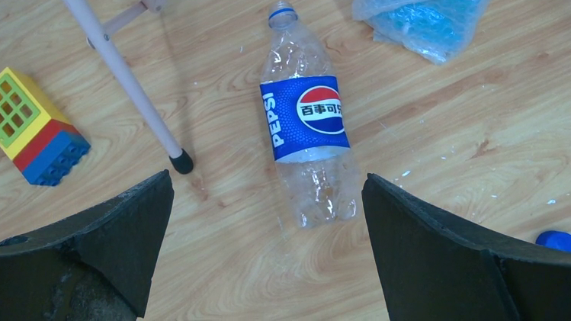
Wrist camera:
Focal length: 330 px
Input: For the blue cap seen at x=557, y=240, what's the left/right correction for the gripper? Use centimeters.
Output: Right 24.4 centimeters
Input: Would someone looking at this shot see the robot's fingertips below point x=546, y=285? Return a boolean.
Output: False
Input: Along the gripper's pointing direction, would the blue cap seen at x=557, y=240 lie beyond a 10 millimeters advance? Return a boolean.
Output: True
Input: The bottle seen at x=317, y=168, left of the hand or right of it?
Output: Right
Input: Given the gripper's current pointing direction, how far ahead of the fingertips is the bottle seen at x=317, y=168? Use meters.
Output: ~0.083 meters
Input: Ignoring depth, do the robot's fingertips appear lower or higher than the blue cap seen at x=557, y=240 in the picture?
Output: Higher
